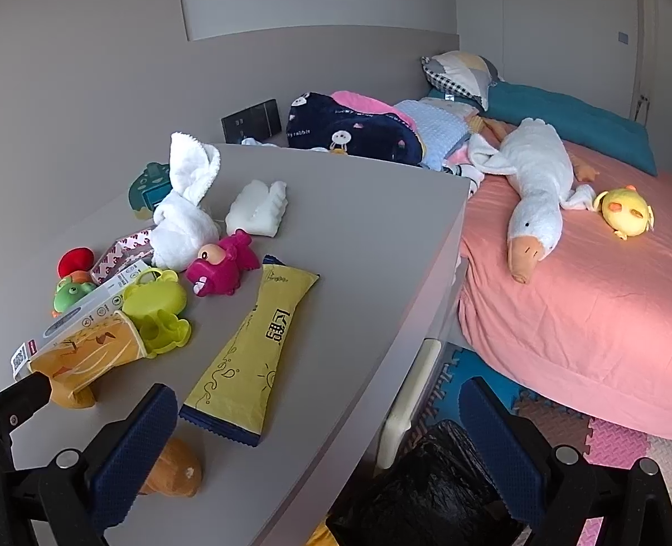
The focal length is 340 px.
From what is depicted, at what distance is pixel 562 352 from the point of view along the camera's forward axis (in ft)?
2.47

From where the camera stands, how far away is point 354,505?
56.0cm

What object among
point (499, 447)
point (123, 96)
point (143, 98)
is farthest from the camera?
point (143, 98)

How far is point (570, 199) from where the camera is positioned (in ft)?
2.86

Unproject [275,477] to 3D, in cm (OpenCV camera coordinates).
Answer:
(-3.2, 11.0, 15.9)

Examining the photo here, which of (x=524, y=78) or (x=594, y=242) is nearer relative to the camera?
(x=594, y=242)

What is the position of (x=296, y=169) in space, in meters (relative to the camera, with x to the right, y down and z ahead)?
(-0.053, -0.145, 0.460)

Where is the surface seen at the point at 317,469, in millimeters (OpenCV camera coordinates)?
(-10, 113, 174)

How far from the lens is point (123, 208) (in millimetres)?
431

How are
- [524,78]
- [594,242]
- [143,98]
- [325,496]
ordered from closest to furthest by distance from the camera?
1. [325,496]
2. [143,98]
3. [594,242]
4. [524,78]

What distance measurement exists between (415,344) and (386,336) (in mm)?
139

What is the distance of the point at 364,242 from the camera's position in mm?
317

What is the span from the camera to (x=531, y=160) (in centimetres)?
88.1

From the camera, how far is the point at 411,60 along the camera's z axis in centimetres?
141.4

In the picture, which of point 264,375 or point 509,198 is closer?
point 264,375

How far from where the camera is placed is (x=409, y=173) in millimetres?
430

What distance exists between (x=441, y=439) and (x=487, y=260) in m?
0.43

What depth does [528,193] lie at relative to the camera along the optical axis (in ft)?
2.65

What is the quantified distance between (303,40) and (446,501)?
122.9 centimetres

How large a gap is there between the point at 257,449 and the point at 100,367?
108mm

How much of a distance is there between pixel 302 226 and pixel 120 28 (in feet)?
1.50

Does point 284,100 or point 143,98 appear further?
point 284,100

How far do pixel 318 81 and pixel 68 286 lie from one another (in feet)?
2.78
